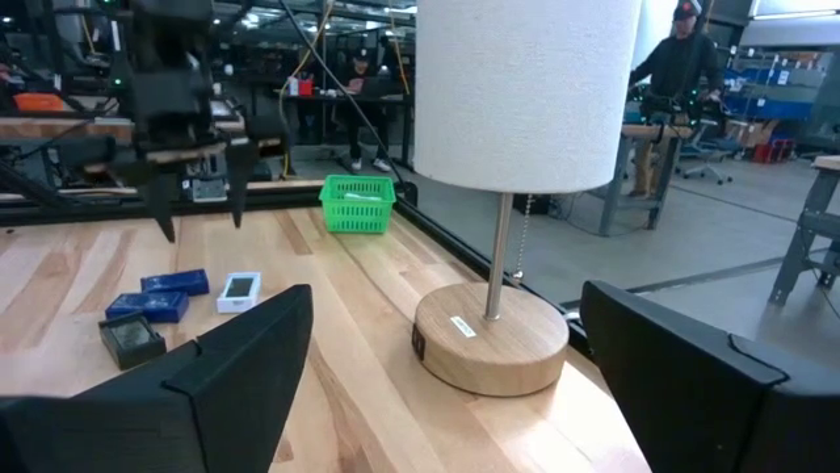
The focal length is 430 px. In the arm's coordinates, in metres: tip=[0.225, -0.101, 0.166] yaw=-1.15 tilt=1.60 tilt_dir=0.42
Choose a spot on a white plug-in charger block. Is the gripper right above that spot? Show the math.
White plug-in charger block: at (238, 300)
Spot straight below the gripper: below the picture
Offset right in the picture ≈ -0.181 m
Offset up in the picture ≈ 0.285 m
Picture right, in the arm's axes = (cos(yaw), sin(yaw)) = (cos(-1.15), sin(-1.15)) = (0.408, -0.913)
Picture up, in the arm's axes = (-sin(yaw), cos(yaw)) = (0.913, 0.408)
Move = offset right × picture right + offset up × picture up = -0.181 × (0.408, -0.913) + 0.285 × (0.913, 0.408) = (0.186, 0.282) m
Goal = tip + move = (0.225, -0.101) + (0.186, 0.282) = (0.411, 0.181) m
Length of the move = √(0.186² + 0.282²) = 0.338 m
Lined up (within 0.02 m)? 0.338 ≥ 0.02, so no
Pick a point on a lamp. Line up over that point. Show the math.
Lamp: at (523, 65)
Spot straight below the gripper: below the picture
Offset right in the picture ≈ 0.050 m
Offset up in the picture ≈ 0.175 m
Picture right, in the arm's axes = (cos(yaw), sin(yaw)) = (cos(-1.15), sin(-1.15)) = (0.408, -0.913)
Picture up, in the arm's axes = (-sin(yaw), cos(yaw)) = (0.913, 0.408)
Move = offset right × picture right + offset up × picture up = 0.050 × (0.408, -0.913) + 0.175 × (0.913, 0.408) = (0.180, 0.026) m
Goal = tip + move = (0.225, -0.101) + (0.180, 0.026) = (0.405, -0.075) m
Length of the move = √(0.180² + 0.026²) = 0.182 m
Lined up before moving (within 0.02 m)? 0.182 ≥ 0.02, so no
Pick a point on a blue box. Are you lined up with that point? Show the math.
Blue box: at (162, 306)
Spot straight below the gripper: below the picture
Offset right in the picture ≈ -0.243 m
Offset up in the picture ≈ 0.260 m
Picture right, in the arm's axes = (cos(yaw), sin(yaw)) = (cos(-1.15), sin(-1.15)) = (0.408, -0.913)
Picture up, in the arm's axes = (-sin(yaw), cos(yaw)) = (0.913, 0.408)
Move = offset right × picture right + offset up × picture up = -0.243 × (0.408, -0.913) + 0.260 × (0.913, 0.408) = (0.138, 0.328) m
Goal = tip + move = (0.225, -0.101) + (0.138, 0.328) = (0.363, 0.227) m
Length of the move = √(0.138² + 0.328²) = 0.356 m
Lined up (within 0.02 m)? 0.356 ≥ 0.02, so no
